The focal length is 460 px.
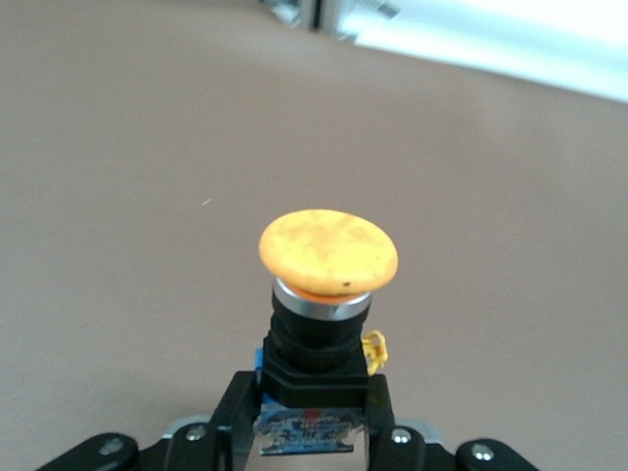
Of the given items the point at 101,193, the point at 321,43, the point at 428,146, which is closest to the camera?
the point at 101,193

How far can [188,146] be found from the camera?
351 millimetres

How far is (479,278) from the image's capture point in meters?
0.288

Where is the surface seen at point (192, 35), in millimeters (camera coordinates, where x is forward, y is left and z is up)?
(476, 122, 201)

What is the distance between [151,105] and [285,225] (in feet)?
0.976

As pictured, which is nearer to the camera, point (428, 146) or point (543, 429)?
point (543, 429)

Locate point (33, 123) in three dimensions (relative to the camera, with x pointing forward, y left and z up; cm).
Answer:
(35.1, 20.5, 8.2)

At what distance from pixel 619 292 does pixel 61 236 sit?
0.352 meters

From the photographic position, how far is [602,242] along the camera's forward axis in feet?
1.059

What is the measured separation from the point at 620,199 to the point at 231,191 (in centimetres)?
30.8

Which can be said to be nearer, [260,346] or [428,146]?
[260,346]

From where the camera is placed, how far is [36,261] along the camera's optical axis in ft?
0.868

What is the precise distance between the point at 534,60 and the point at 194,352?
0.535 meters

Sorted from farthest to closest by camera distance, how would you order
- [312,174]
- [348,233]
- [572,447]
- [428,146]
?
1. [428,146]
2. [312,174]
3. [572,447]
4. [348,233]

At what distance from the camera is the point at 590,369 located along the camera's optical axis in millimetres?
248

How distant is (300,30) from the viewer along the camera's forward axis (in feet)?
1.678

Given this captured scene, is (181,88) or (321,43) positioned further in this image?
(321,43)

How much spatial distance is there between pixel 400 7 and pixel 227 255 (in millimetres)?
495

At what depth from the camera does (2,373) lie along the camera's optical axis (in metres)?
0.218

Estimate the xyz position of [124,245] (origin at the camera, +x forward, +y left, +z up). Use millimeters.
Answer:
(279, 112, -6)

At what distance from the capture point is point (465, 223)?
0.322m

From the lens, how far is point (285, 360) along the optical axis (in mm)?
136
